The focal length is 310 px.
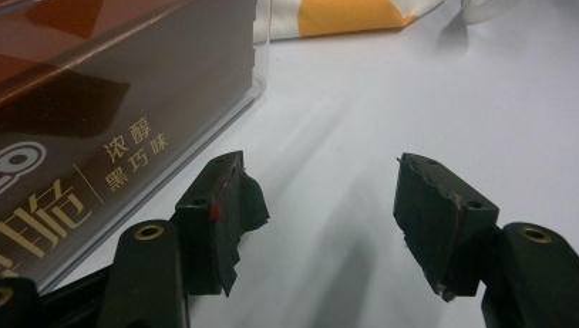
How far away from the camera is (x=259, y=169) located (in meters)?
0.137

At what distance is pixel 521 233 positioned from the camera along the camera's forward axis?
2.49 inches

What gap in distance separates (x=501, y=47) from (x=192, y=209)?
253mm

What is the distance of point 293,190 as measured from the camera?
132 mm

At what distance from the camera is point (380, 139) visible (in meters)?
0.155

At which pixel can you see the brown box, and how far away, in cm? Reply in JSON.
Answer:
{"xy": [83, 131], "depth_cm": 8.1}

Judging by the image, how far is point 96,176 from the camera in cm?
9.2

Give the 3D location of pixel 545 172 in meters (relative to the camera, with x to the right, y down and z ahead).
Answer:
(0.132, 0.004, 0.156)

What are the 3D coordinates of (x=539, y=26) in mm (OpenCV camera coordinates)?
(203, -112, 247)

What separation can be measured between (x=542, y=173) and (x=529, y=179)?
10mm

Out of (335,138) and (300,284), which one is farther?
(335,138)

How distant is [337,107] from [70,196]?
0.406 ft

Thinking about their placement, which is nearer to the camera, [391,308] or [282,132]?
[391,308]

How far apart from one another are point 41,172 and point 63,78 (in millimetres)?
24

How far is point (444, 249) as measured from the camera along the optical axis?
0.072 metres

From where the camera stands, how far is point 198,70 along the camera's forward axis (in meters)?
0.112

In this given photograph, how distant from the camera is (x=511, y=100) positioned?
0.615 feet

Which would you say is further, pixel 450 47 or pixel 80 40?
pixel 450 47
